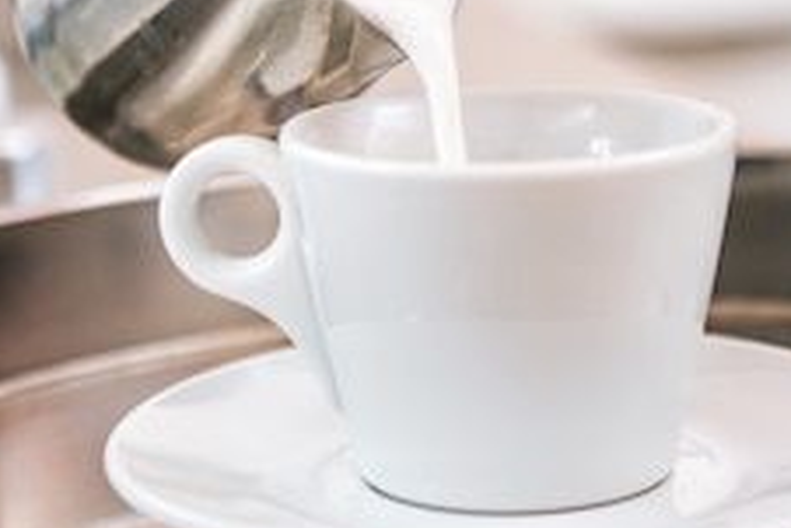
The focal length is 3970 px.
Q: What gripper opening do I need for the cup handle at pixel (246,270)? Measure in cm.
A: Somewhere near 2.3 centimeters.
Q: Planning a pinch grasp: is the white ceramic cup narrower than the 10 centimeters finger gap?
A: yep
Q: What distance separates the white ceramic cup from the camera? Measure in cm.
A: 70.3 centimeters from the camera.
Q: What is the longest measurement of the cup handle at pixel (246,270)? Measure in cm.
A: About 5.2 centimeters.
